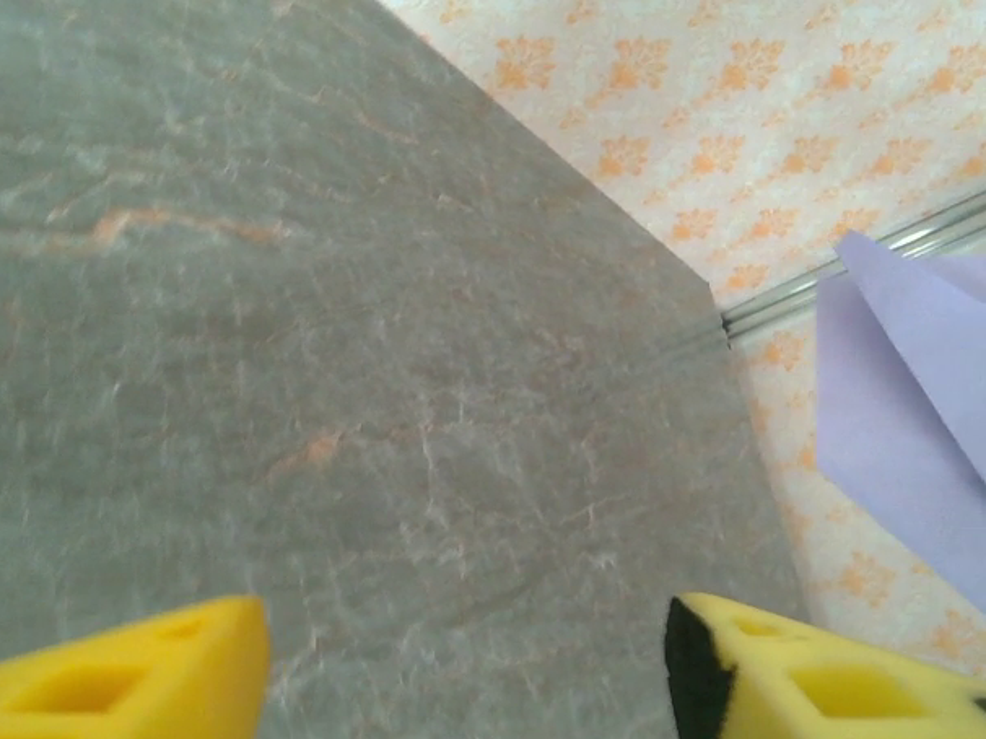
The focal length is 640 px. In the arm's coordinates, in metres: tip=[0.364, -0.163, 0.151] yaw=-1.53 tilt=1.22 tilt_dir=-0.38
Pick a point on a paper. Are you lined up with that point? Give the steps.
Paper: at (900, 321)
Spot straight below the gripper: (93, 709)
Offset right in the picture ≈ 0.204 m
Offset up in the picture ≈ 0.146 m
Picture right, in the arm's axes = (cos(yaw), sin(yaw)) = (cos(-1.53), sin(-1.53)) = (0.041, -0.999)
Picture up, in the arm's axes = (-sin(yaw), cos(yaw)) = (0.999, 0.041)
Move = offset right * picture right + offset up * picture up = 0.204 * (0.041, -0.999) + 0.146 * (0.999, 0.041) = (0.154, -0.198) m
New position = tip + move = (0.364, -0.163) + (0.154, -0.198) = (0.518, -0.361) m
Distance to move = sqrt(0.154^2 + (-0.198)^2) = 0.251 m
Lined up (within 0.02 m)? 0.251 >= 0.02, so no
